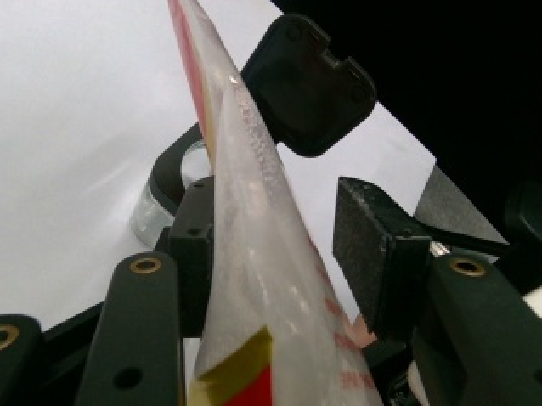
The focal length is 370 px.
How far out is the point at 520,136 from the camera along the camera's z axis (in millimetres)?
1062

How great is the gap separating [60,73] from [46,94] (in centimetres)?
2.4

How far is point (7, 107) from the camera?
25.4 centimetres

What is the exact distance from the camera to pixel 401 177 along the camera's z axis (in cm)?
43.7

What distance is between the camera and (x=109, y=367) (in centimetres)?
5.0

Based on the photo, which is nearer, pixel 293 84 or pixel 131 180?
pixel 293 84

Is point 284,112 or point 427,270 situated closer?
point 427,270

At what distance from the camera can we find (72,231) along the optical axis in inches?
9.64

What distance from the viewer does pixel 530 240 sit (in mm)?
361

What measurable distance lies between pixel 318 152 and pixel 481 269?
16.6cm

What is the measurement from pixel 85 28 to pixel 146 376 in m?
0.349

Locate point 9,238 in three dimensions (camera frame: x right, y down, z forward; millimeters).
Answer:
(-168, 23, 224)

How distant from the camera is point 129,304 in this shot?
61 mm

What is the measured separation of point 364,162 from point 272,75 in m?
0.228

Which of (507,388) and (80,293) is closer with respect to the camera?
(507,388)

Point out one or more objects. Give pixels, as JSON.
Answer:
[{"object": "clear pouch", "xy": [259, 253]}]

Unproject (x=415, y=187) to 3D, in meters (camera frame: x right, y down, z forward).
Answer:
(0.168, -0.018, 0.444)

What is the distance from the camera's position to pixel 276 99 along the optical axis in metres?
0.224
